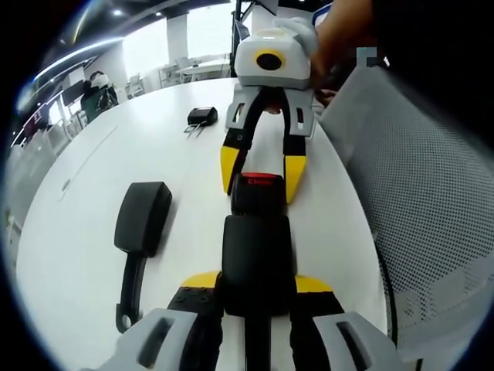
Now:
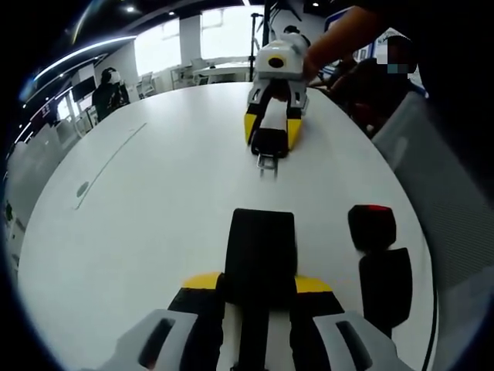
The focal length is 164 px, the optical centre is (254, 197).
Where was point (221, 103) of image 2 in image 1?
[178, 103]
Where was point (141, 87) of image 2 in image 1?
[129, 88]
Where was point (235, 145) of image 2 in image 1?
[168, 138]
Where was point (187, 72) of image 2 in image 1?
[174, 71]
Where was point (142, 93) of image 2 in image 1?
[130, 93]
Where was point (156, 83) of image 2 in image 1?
[144, 84]
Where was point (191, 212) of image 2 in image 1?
[123, 191]
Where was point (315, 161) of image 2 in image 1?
hidden
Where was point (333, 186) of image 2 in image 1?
hidden
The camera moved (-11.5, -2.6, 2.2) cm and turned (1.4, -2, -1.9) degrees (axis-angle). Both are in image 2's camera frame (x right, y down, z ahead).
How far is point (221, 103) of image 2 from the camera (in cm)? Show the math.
In image 1: (178, 103)
Lens distortion: too large to triangulate
Estimated depth ≈ 38.5 cm
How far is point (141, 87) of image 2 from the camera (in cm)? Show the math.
In image 1: (129, 88)
Lens distortion: too large to triangulate
Estimated depth ≈ 274.5 cm
